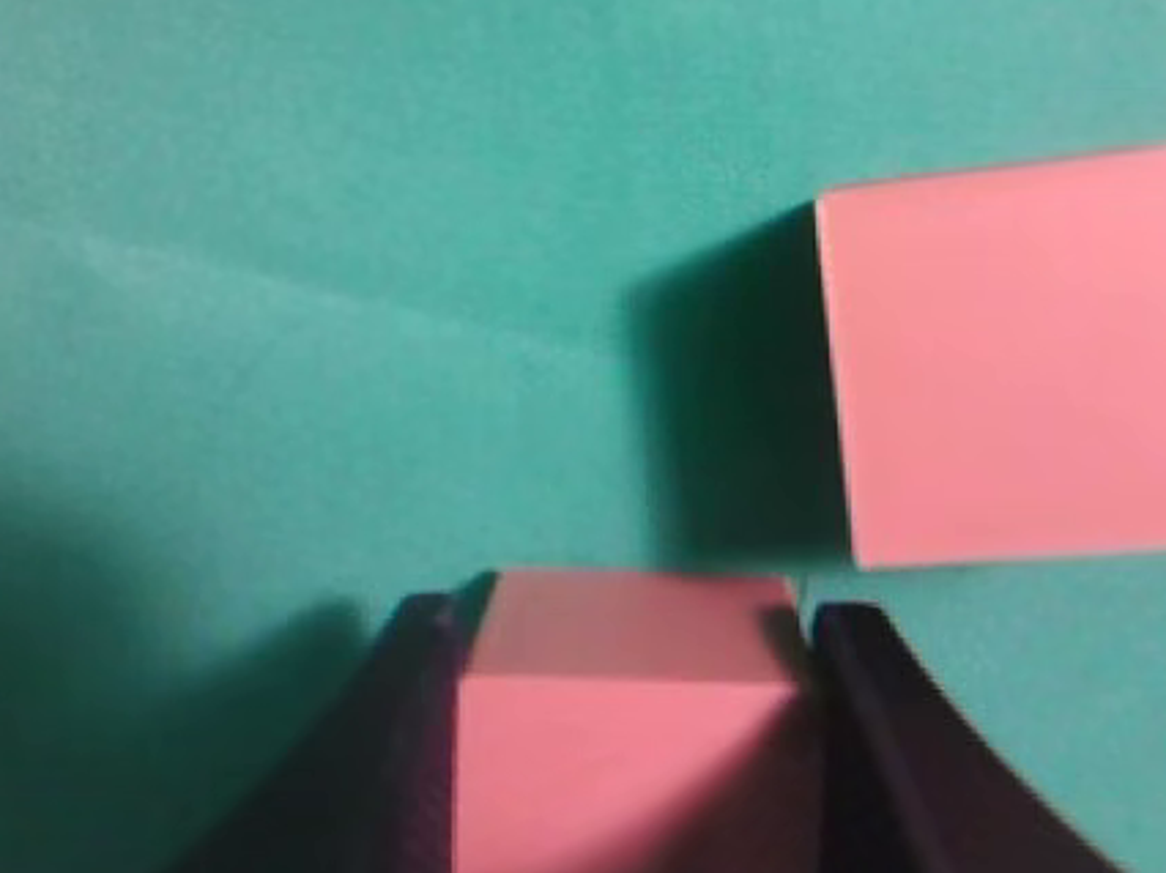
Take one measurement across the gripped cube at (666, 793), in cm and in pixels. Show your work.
Real size ≈ 2.9 cm
Edge pixels: (459, 787), (817, 799)
Size in pixels = √((817 - 459)² + (799 - 787)²) = 358 px
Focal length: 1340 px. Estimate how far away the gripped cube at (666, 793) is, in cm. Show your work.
Depth = focal length · real size / size in pixels = 1340 · 2.9 / 358 = 10.9 cm
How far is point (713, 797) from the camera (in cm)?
10.9
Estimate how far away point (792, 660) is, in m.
0.114
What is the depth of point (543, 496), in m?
0.144
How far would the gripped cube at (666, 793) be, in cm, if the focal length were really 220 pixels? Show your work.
Depth = focal length · real size / size in pixels = 220 · 2.9 / 358 = 1.8 cm
